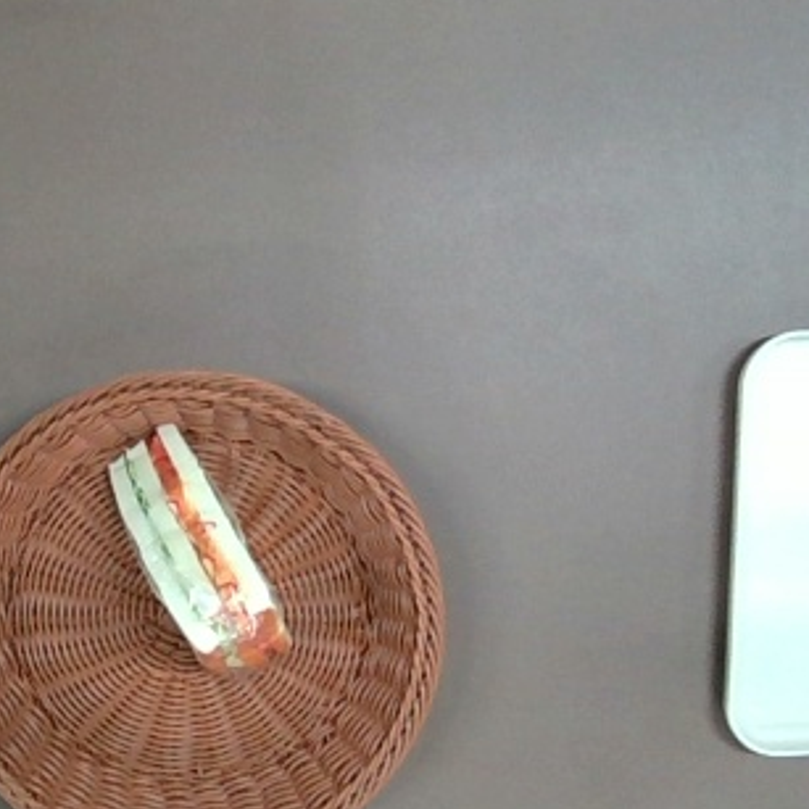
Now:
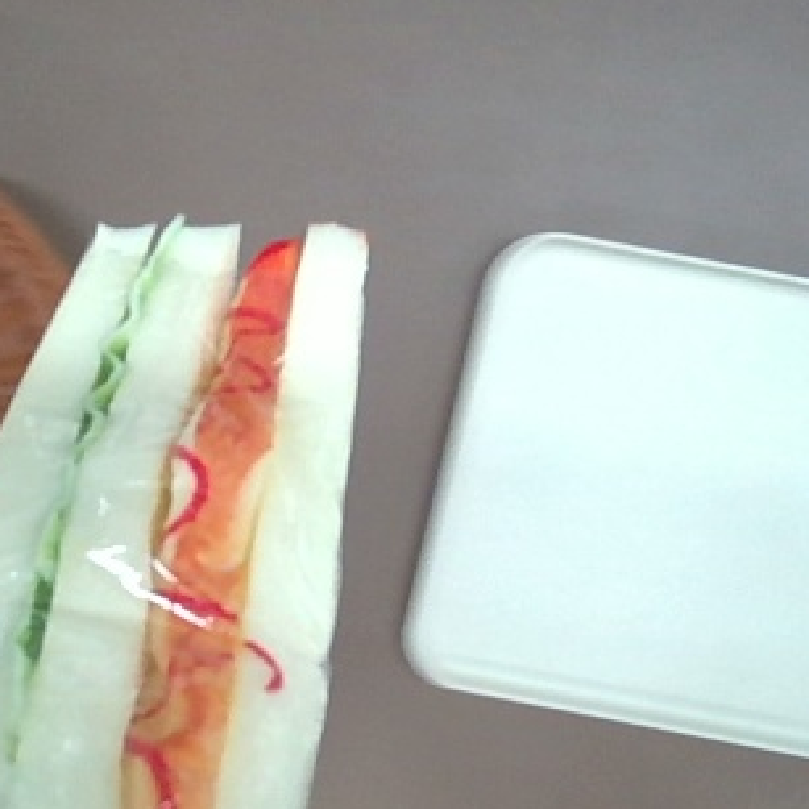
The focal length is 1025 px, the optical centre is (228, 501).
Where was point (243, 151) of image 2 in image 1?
[497, 315]
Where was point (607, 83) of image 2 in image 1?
[805, 194]
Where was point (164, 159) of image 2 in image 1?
[426, 336]
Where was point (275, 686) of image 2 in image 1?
moved
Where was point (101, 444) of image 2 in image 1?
out of view
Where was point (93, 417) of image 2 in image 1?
out of view
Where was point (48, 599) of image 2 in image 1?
out of view
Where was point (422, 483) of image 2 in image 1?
[710, 575]
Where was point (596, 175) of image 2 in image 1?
out of view
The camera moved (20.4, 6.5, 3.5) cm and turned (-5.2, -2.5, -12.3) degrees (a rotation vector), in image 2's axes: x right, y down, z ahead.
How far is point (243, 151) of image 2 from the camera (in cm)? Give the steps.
Match in image 1: (497, 315)
Lens distortion: small
Without the rotation = (497, 315) rotated by (5.2, 2.5, 12.3) degrees = (595, 284)
Parallax in x = 595 - 243 = 352 px
Pixels from centre = 595 - 228 = 367 px
Depth = (focal length · move right - pixels from centre · move ahead) / parallax = (1025 · 20.4 - 367 · 3.5) / 352 = (20910 - 1284.5) / 352 = 19625.5 / 352 = 55.8 cm
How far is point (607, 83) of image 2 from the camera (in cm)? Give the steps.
Match in image 1: (805, 194)
Lens distortion: small
Without the rotation = (805, 194) rotated by (5.2, 2.5, 12.3) degrees = (948, 224)
Parallax in x = 948 - 607 = 341 px
Pixels from centre = 948 - 228 = 720 px
Depth = (focal length · move right - pixels from centre · move ahead) / parallax = (1025 · 20.4 - 720 · 3.5) / 341 = (20910 - 2520) / 341 = 18390 / 341 = 53.9 cm
